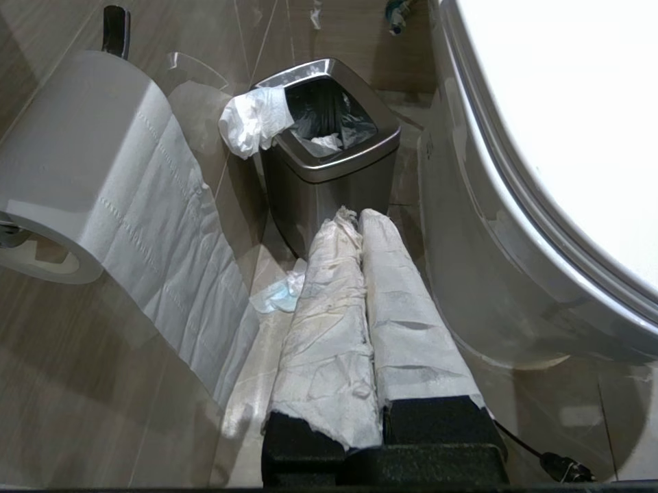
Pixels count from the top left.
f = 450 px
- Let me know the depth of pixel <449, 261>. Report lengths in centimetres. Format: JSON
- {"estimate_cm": 70.9}
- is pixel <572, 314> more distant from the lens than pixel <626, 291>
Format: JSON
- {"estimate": true}
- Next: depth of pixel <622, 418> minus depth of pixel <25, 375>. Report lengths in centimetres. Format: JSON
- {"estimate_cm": 39.3}
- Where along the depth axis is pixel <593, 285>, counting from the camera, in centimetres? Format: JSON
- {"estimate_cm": 35.6}
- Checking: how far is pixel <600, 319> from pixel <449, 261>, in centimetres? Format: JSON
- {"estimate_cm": 34.3}
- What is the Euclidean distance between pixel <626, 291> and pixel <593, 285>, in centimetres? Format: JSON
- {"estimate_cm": 2.3}
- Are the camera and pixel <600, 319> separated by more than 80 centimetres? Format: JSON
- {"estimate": false}
